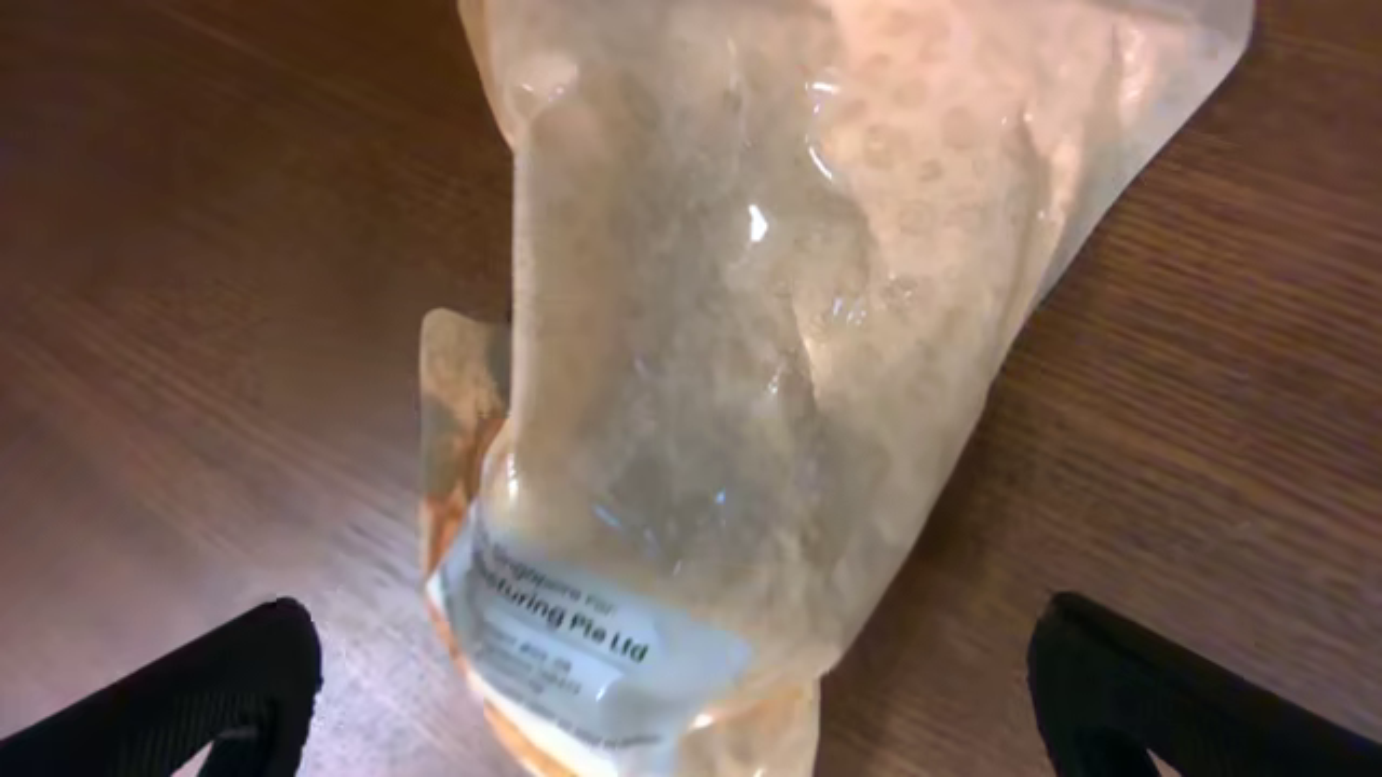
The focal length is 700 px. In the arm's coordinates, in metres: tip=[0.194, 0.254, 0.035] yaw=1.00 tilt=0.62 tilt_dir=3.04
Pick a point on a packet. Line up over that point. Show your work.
Packet: pixel (823, 175)
Where the gripper would land: (701, 625)
Gap right in the image ≈ 0.017 m
Gap up in the image ≈ 0.070 m
Image right, in the arm's axes = (cos(yaw), sin(yaw)) = (cos(1.00), sin(1.00)) = (0.540, 0.841)
Image up, in the arm's axes = (-sin(yaw), cos(yaw)) = (-0.841, 0.540)
Move = gap right * image right + gap up * image up = 0.017 * (0.540, 0.841) + 0.070 * (-0.841, 0.540) = (-0.050, 0.052) m
New position = tip + move = (0.194, 0.254) + (-0.050, 0.052) = (0.144, 0.306) m
Distance to move = sqrt((-0.050)^2 + 0.052^2) = 0.072 m
Lined up before moving (within 0.02 m)? 0.072 >= 0.02, so no
